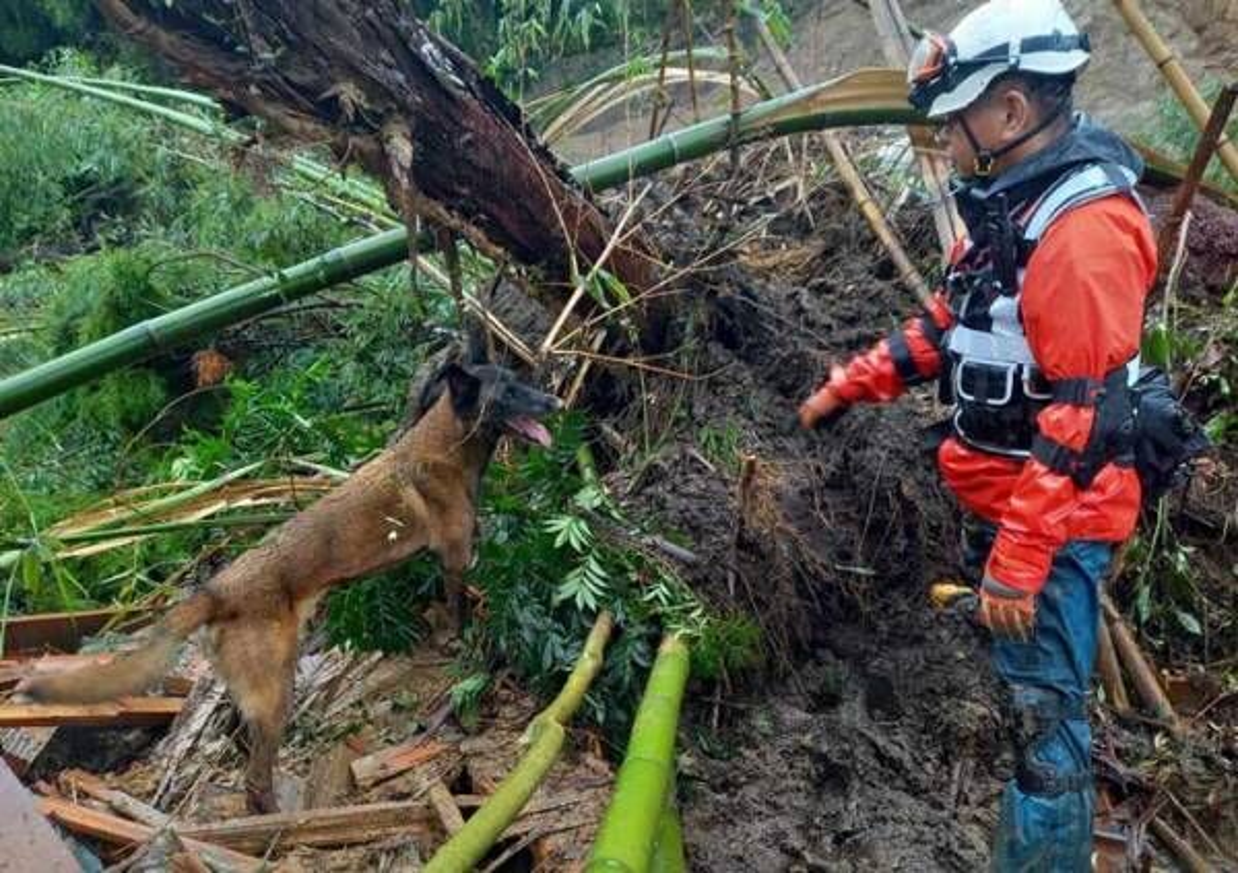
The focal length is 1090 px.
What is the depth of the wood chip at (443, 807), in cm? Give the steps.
Edge pixels: (431, 781), (458, 830)
Real size ≈ 15.3 cm
Apparent size = √((458 − 431)² + (830 − 781)²) = 56 px
Depth = focal length × real size ÷ apparent size = 1090 × 15.3 ÷ 56 = 297.8 cm
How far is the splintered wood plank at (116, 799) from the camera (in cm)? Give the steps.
Edge pixels: (60, 774), (174, 826)
Real size ≈ 36.7 cm
Apparent size = √((174 − 60)² + (826 − 774)²) = 125 px
Depth = focal length × real size ÷ apparent size = 1090 × 36.7 ÷ 125 = 320.0 cm
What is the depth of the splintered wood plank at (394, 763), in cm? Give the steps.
Edge pixels: (353, 780), (447, 743)
Real size ≈ 30.3 cm
Apparent size = √((447 − 353)² + (780 − 743)²) = 101 px
Depth = focal length × real size ÷ apparent size = 1090 × 30.3 ÷ 101 = 327.0 cm
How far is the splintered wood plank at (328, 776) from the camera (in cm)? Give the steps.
Edge pixels: (336, 744), (336, 805)
Real size ≈ 18.4 cm
Apparent size = 805 − 744 = 61 px
Depth = focal length × real size ÷ apparent size = 1090 × 18.4 ÷ 61 = 328.8 cm
